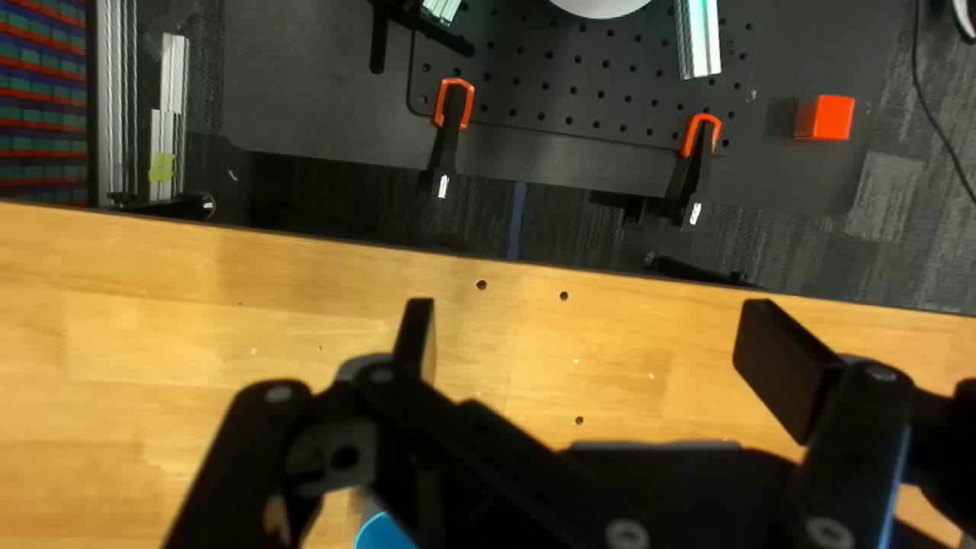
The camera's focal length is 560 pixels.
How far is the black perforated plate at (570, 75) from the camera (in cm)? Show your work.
Actual size ≈ 31.2 cm
Edges: (411, 74), (750, 74)
Size in the image = 750 - 411 = 339 px
Depth = focal length · actual size / size in the image = 560 · 31.2 / 339 = 51.5 cm
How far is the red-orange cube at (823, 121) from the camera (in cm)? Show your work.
Actual size ≈ 4.1 cm
Edges: (823, 140), (825, 95)
Size in the image = √((825 - 823)² + (140 - 95)²) = 45 px
Depth = focal length · actual size / size in the image = 560 · 4.1 / 45 = 51.0 cm
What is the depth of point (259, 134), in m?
0.473
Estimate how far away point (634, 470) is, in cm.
9.1
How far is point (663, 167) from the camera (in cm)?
52.9
